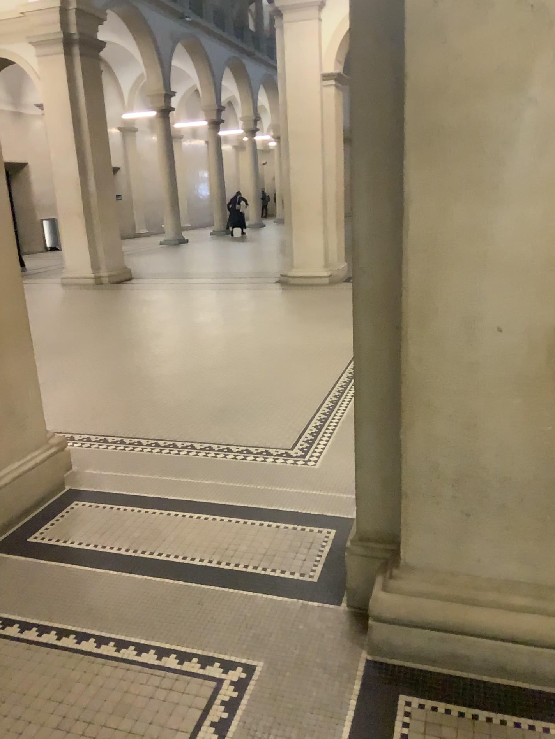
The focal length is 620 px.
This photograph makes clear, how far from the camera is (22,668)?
2050mm

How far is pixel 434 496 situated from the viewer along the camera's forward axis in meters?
1.95

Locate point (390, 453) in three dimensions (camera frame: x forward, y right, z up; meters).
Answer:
(2.14, 0.39, -0.29)

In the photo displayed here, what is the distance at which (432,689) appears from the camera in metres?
1.93

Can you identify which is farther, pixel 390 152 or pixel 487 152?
pixel 390 152

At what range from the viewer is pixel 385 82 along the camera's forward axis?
1.83 meters

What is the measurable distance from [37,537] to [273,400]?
2081 mm

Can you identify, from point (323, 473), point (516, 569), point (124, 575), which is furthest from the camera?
point (323, 473)

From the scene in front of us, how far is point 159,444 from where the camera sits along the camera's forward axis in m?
3.84

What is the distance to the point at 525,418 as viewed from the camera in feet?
5.88

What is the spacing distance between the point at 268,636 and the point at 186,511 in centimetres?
102

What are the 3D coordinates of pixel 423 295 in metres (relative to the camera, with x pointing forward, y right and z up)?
(1.78, 0.42, 0.21)

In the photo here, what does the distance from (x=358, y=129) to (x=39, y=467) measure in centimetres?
230

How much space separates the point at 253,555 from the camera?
8.73 ft

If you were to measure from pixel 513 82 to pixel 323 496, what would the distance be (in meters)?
2.12

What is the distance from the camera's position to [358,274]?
6.70 ft

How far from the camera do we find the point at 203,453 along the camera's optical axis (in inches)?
146

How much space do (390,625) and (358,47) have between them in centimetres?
187

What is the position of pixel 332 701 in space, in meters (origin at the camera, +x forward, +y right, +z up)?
(1.88, 0.17, -1.00)

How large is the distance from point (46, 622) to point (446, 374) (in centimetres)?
169

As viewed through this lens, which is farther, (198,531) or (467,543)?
(198,531)

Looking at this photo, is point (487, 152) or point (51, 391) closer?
point (487, 152)

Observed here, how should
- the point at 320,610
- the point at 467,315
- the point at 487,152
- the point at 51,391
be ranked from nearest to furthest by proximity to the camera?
the point at 487,152, the point at 467,315, the point at 320,610, the point at 51,391
